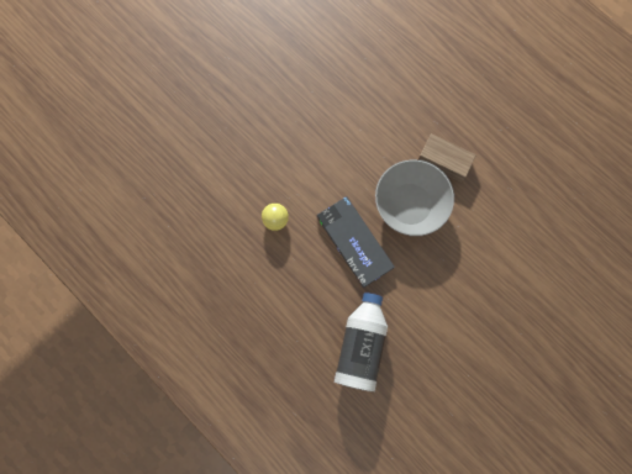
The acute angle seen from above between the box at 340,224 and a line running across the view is 57 deg.
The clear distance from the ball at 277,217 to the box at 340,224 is 4.5 cm.
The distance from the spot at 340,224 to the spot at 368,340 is 19.3 cm.
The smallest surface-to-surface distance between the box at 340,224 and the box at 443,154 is 13.5 cm.
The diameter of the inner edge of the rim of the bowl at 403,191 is 11.9 cm.
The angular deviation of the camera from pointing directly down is 12 deg.
